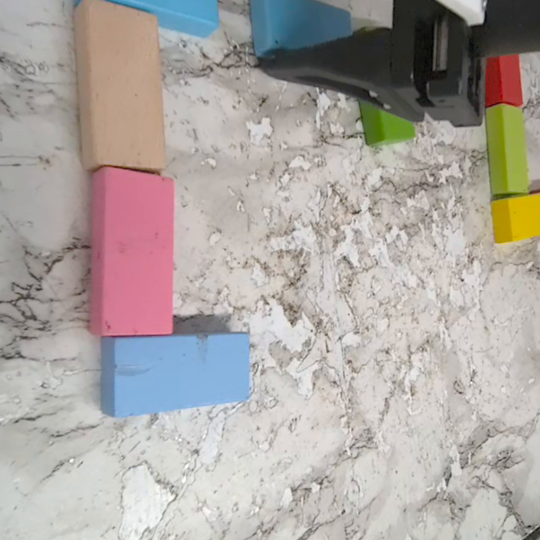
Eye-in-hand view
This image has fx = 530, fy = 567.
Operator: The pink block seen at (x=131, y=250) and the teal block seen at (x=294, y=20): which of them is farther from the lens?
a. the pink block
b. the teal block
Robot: b
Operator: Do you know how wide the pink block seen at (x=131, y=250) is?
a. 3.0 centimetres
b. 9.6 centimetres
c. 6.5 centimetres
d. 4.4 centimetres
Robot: a
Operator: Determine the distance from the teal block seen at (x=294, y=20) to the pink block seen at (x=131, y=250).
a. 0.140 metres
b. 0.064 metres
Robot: a
